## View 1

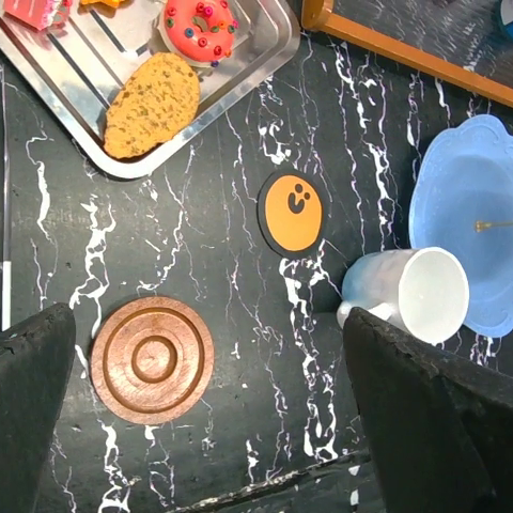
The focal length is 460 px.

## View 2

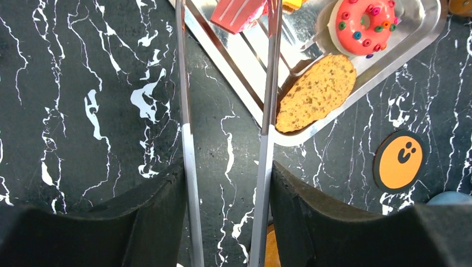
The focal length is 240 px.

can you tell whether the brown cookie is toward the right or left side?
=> right
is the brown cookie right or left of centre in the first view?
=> left
